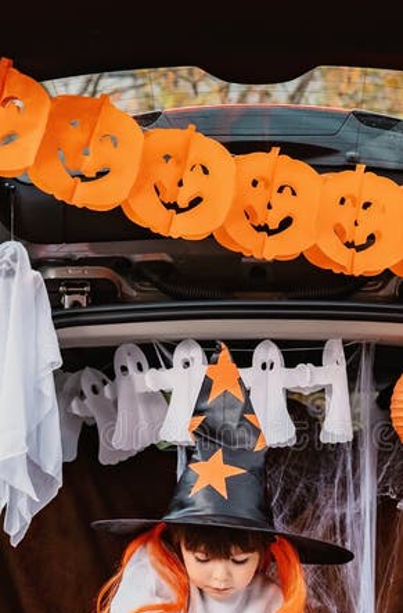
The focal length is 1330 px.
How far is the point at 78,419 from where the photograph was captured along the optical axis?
3722 millimetres

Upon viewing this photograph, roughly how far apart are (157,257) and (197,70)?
60 centimetres

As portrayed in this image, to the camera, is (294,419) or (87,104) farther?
(294,419)

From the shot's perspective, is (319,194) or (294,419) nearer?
(319,194)

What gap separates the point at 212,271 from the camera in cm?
354

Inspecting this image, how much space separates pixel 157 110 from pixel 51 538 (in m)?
1.23

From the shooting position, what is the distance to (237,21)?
2.86 meters

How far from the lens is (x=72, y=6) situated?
2.78 metres

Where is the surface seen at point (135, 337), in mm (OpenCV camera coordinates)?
(-166, 79, 3361)

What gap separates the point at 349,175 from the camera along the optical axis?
3165 mm

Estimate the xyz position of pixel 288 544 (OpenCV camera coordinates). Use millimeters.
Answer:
(206, 560, 3118)

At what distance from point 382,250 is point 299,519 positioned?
0.95m

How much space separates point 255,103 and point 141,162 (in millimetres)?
439

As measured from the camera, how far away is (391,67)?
3.03 m

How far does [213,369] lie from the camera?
11.0ft

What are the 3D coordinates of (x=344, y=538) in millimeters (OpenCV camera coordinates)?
(393, 639, 3637)

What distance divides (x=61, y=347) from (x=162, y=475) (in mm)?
672

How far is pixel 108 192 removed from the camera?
116 inches

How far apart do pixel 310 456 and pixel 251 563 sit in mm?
774

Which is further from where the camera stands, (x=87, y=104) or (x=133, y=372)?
(x=133, y=372)

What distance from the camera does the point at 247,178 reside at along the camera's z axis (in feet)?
10.2
